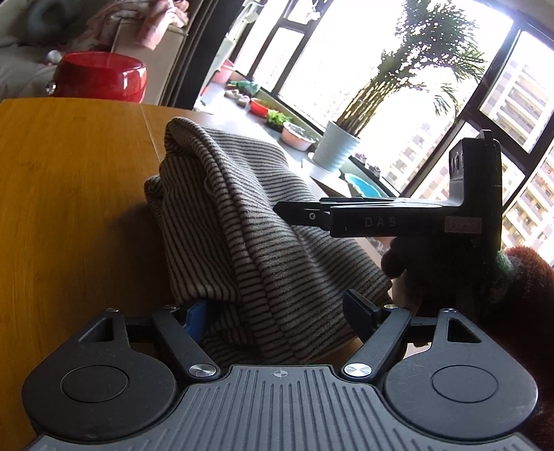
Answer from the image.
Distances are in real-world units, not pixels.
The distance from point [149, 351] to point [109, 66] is 0.58 m.
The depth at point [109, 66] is 0.41 m.
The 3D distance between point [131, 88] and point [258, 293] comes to 0.59 m.
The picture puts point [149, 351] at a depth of 0.12 m.
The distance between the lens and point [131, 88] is 0.48 m.
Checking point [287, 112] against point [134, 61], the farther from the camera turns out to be point [287, 112].
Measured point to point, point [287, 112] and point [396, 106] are 1.24 m apart.
